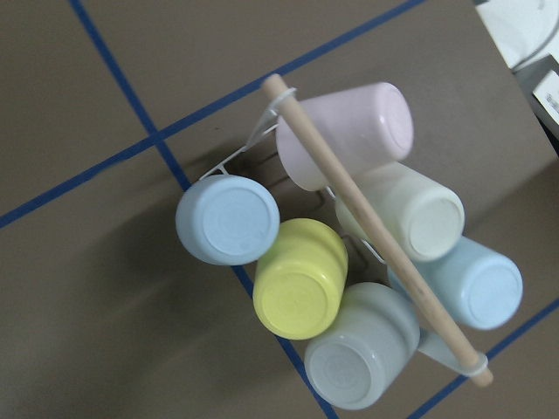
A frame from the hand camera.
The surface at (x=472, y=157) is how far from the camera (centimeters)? 47.5 cm
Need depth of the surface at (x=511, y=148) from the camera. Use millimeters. 486 mm
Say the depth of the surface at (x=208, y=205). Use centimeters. 25.8 cm
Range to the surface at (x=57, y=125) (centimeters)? 38.9 cm
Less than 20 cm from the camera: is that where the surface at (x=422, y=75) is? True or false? false
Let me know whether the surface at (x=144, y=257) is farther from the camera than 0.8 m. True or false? false
